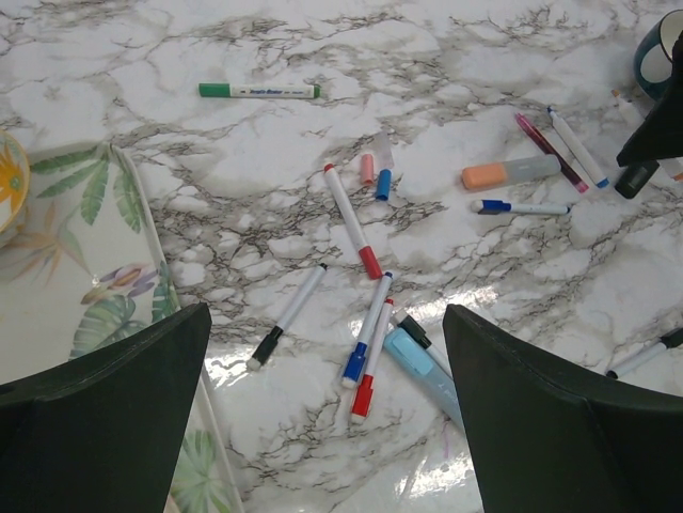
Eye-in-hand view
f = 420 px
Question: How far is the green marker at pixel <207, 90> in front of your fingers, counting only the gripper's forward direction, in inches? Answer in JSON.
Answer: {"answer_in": 12.7}

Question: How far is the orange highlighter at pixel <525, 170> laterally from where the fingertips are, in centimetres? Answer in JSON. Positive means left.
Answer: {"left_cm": -20.0}

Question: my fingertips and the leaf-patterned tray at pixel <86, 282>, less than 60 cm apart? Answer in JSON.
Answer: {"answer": true}

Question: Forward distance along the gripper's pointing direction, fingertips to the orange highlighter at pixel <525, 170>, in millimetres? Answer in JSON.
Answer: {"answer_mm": 277}

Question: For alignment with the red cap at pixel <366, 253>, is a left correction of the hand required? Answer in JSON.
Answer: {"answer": false}

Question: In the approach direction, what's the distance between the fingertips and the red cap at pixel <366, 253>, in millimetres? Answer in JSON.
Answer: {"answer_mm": 176}

